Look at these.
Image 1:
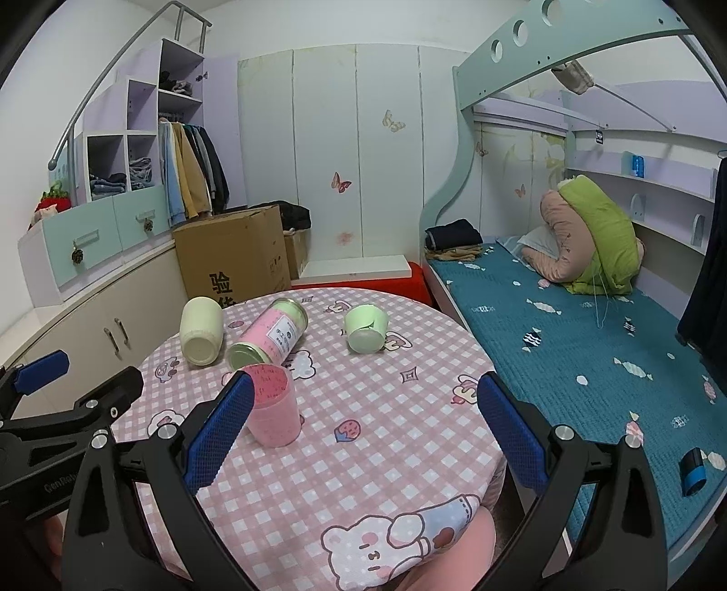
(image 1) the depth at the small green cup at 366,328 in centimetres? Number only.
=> 36.6
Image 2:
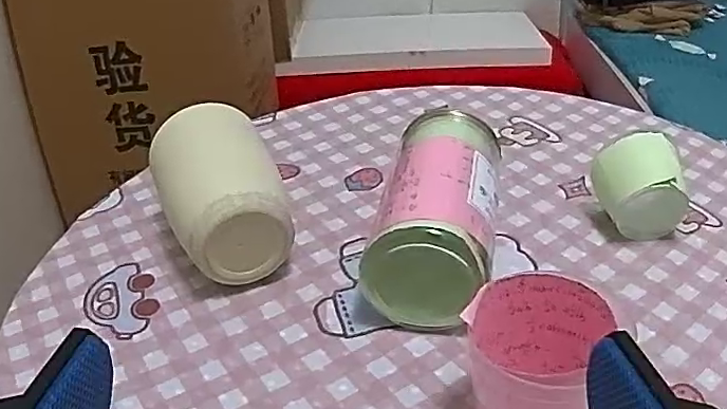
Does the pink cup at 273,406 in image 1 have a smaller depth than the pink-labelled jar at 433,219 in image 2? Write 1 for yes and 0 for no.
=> 1
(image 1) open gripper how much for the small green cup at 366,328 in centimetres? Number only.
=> 5.8
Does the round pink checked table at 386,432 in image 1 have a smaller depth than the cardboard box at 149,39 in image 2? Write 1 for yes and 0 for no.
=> 1
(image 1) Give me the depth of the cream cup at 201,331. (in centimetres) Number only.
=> 35.6
